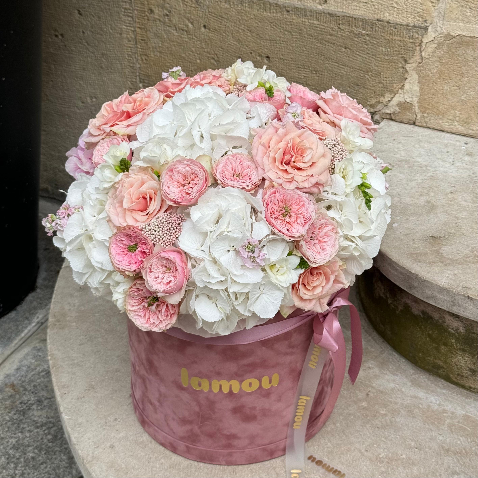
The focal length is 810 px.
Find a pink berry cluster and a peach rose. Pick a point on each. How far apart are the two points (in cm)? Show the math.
Pink berry cluster: at (164, 228), depth ≈ 81.4 cm
Peach rose: at (292, 157), depth ≈ 82.8 cm
Gap in the image plane ≈ 14.9 cm
Depth gap = 82.8 − 81.4 = 1.4 cm
Distance = √(gap in the image plane² + depth gap²) = √(14.9² + 1.4²) = 15.0 cm
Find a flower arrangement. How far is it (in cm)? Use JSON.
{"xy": [222, 201], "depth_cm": 80.3}
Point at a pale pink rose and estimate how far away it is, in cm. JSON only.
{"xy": [124, 114], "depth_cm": 94.4}
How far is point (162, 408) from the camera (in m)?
0.970
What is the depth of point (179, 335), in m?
0.882
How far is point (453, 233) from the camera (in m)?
1.080
